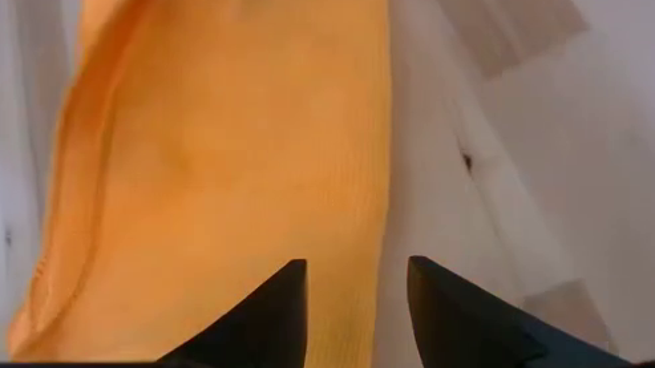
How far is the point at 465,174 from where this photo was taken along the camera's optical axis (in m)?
0.153

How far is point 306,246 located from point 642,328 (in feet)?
0.351

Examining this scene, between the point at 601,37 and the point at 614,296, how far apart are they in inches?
3.42

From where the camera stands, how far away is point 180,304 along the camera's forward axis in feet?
0.560

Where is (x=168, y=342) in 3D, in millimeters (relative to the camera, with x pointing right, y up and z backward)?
(-64, -64, -168)

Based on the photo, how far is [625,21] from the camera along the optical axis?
5.89 inches

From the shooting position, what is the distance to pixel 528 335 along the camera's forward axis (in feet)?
0.213

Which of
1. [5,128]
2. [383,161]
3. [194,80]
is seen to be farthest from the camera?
[5,128]

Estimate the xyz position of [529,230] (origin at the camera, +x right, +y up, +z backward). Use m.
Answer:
(0.066, -0.015, -0.141)

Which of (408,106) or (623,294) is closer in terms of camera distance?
(623,294)

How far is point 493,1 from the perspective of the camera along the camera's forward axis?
16.7 cm

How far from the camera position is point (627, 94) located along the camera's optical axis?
0.143m

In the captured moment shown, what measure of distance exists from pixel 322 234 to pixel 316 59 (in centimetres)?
7.4

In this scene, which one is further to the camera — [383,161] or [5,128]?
[5,128]

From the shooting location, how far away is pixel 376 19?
178 millimetres

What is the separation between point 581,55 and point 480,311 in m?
0.118

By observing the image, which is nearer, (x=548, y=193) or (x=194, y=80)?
(x=548, y=193)

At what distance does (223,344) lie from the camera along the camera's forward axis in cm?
6.2

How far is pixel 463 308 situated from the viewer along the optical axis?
2.94 inches

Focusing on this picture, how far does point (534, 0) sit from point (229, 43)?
0.412ft

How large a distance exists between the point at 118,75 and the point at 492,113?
0.578ft

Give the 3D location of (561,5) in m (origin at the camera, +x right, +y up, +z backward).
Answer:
(0.084, 0.064, -0.158)

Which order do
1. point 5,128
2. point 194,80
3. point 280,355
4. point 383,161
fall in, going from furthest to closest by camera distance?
1. point 5,128
2. point 194,80
3. point 383,161
4. point 280,355
